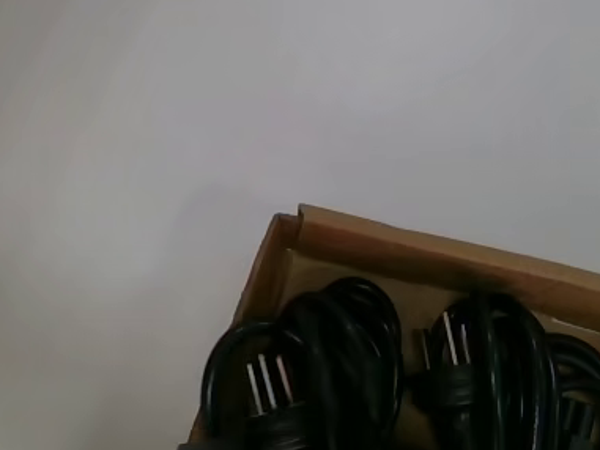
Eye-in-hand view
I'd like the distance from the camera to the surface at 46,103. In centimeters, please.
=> 26.1
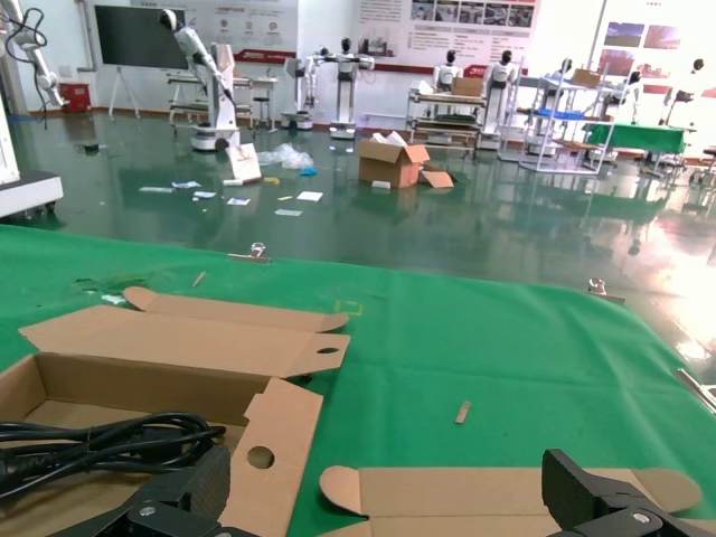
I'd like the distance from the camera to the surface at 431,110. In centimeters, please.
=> 586.8
